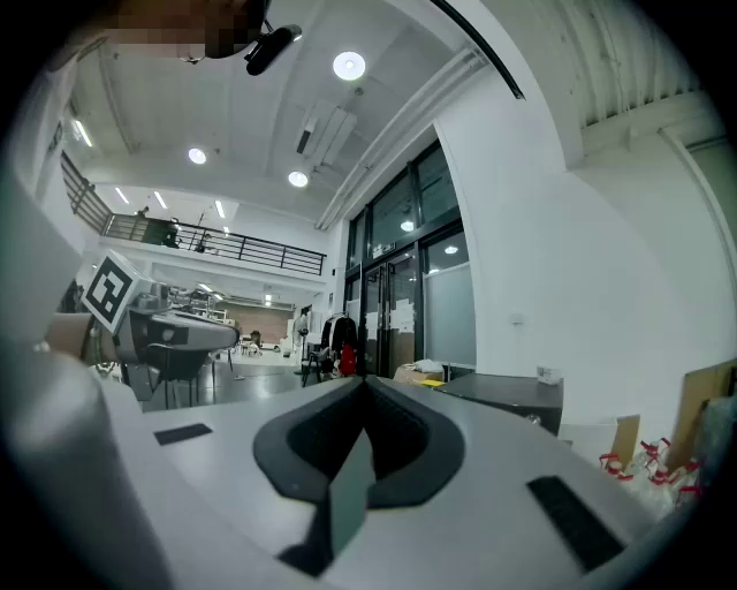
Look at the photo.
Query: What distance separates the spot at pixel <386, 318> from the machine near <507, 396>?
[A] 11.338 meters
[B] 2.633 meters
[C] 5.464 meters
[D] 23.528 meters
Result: B
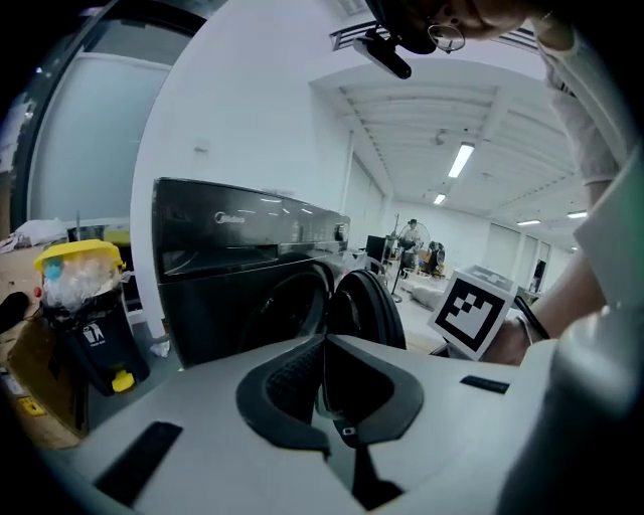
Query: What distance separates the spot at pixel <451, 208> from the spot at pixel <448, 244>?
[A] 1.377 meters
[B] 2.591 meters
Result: A
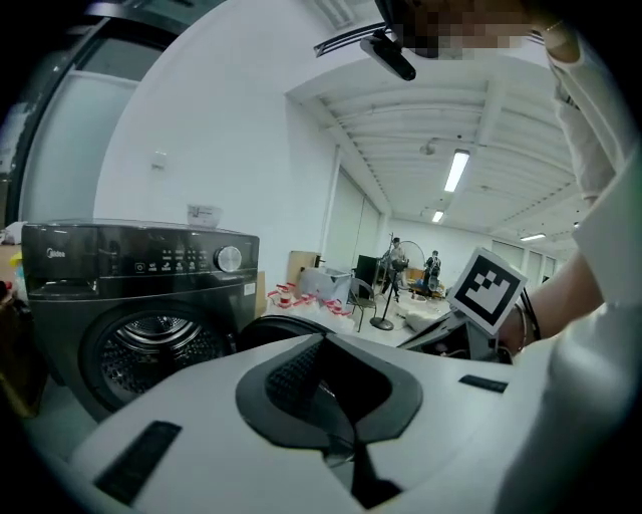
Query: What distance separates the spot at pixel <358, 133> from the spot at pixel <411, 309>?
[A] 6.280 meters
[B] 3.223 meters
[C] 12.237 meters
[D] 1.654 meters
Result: B
